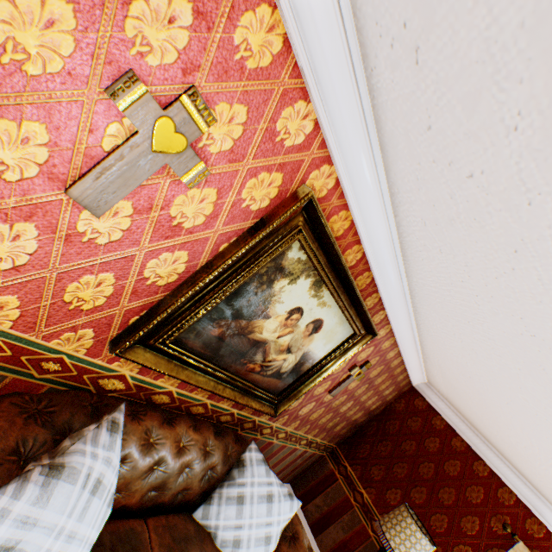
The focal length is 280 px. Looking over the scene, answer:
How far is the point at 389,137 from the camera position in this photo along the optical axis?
1347 mm

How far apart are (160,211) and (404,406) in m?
5.19

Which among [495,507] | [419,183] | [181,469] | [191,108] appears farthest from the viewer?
[495,507]

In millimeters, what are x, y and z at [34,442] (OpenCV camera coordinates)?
(-1056, 727, 1209)

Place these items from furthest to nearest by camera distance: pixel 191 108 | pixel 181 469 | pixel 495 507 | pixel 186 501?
pixel 495 507 > pixel 186 501 > pixel 181 469 > pixel 191 108

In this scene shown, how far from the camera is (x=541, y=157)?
32.9 inches

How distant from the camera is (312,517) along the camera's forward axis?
15.0 ft

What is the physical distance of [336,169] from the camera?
5.09 feet

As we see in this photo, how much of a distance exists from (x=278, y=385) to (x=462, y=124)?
7.91 ft

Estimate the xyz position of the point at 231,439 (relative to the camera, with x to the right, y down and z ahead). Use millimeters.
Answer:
(-408, 1501, 2535)

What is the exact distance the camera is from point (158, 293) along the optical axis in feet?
4.95

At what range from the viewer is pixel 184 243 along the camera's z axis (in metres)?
1.41

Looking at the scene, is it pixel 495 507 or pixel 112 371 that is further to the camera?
pixel 495 507

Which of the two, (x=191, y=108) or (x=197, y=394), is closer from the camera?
(x=191, y=108)

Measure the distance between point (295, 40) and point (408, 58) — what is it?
1.43 feet

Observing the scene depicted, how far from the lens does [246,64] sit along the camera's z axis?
1.09 m

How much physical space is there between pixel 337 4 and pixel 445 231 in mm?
1122

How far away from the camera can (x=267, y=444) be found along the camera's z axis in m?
3.47

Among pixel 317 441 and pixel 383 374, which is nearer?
pixel 383 374

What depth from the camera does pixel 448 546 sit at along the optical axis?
3732mm

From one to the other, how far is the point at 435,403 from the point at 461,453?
0.72m

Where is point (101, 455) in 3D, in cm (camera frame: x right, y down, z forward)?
(-82, 84, 129)

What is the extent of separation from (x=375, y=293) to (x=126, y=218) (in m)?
2.12
